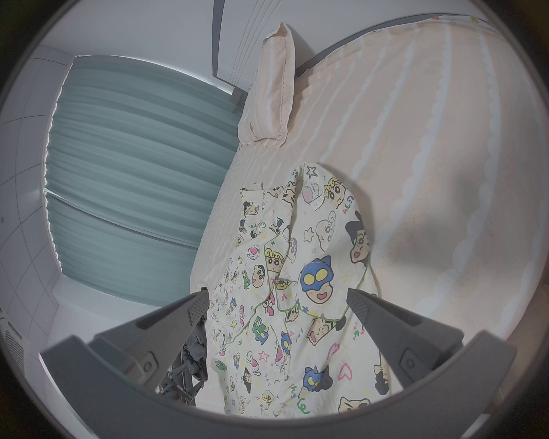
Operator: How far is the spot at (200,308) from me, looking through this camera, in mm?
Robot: 80
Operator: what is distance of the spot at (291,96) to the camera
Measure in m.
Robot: 0.379
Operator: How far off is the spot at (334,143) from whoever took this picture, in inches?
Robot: 9.2
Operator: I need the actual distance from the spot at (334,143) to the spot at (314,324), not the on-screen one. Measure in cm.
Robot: 27.8
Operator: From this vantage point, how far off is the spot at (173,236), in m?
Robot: 1.560
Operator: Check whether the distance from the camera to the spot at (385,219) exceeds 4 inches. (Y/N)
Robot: Y
